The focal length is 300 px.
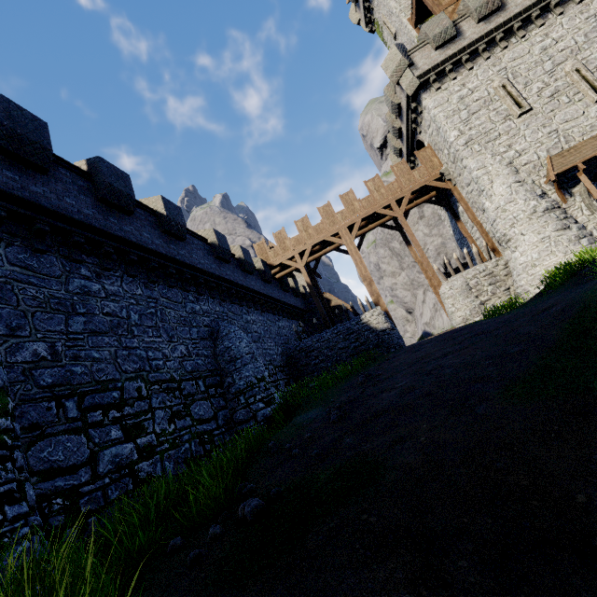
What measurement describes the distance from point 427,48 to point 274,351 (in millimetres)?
21475

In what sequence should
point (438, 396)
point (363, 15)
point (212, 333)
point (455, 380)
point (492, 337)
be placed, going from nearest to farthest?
point (438, 396), point (455, 380), point (492, 337), point (212, 333), point (363, 15)

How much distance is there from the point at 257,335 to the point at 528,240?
1573cm

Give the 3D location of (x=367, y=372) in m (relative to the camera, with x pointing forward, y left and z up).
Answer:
(12.24, -2.85, -3.04)

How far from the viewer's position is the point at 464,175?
60.5ft

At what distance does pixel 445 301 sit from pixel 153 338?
16.8 metres

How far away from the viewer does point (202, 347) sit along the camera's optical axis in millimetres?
13133

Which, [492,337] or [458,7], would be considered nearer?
[492,337]

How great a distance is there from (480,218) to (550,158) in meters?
4.37

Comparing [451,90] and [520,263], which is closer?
[520,263]

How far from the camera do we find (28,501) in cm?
475

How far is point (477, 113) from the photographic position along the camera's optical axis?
57.4 ft

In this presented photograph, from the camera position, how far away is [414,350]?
1356cm

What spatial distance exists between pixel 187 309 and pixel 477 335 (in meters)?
11.7

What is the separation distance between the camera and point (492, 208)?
16766 millimetres

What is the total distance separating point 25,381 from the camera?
6.69m

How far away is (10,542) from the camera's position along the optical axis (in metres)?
4.15

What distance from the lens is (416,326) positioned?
2406 inches

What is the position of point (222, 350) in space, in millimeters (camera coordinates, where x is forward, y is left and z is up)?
(13867, 3532, -2405)

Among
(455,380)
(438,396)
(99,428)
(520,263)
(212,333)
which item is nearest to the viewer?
(438,396)

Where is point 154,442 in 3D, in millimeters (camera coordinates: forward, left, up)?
(8898, 4296, -4296)

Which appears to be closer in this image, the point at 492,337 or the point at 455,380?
the point at 455,380

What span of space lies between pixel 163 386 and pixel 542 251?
18234 mm
